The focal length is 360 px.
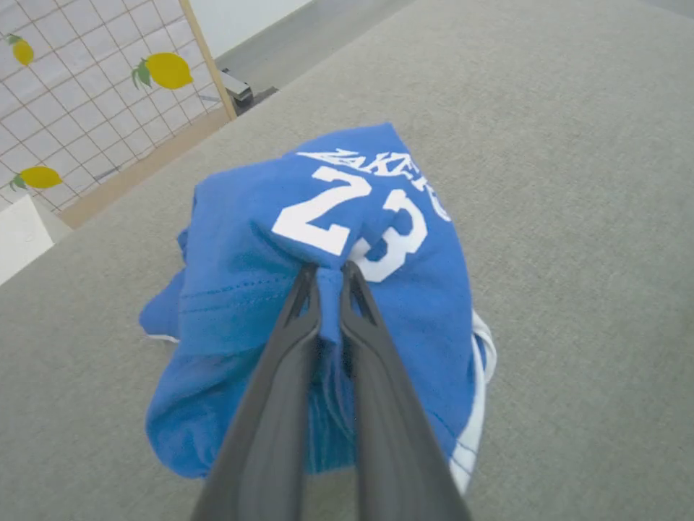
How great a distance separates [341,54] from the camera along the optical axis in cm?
39.5

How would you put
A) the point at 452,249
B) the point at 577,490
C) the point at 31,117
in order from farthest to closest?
the point at 31,117 → the point at 577,490 → the point at 452,249

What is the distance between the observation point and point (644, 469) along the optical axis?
19.3cm

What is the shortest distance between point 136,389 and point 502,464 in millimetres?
216

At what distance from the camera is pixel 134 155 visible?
0.741m

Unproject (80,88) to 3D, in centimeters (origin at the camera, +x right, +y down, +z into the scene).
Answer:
(-49.4, -31.9, 58.8)

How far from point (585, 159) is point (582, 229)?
6.7 cm

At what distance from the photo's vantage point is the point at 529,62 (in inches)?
13.72

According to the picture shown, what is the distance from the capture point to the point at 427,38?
1.281 feet

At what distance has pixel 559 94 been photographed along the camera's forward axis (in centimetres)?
32.1

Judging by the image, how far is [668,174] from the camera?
27.3cm

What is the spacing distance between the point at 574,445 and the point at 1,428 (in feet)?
1.133

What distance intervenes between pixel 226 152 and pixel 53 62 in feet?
1.651

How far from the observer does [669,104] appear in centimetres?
31.0

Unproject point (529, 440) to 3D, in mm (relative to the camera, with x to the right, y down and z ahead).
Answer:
(97, 96, 197)

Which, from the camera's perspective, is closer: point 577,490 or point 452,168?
point 577,490

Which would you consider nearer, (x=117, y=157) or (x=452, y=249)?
(x=452, y=249)

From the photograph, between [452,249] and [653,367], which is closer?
[452,249]

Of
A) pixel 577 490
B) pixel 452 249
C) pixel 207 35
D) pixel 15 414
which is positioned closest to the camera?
pixel 452 249

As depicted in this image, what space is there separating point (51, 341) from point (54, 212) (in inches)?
24.54

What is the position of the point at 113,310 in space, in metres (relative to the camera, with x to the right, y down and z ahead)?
(-0.171, 0.036, 0.244)

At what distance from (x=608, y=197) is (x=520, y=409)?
170 mm

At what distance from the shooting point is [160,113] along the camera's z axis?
72.6 cm
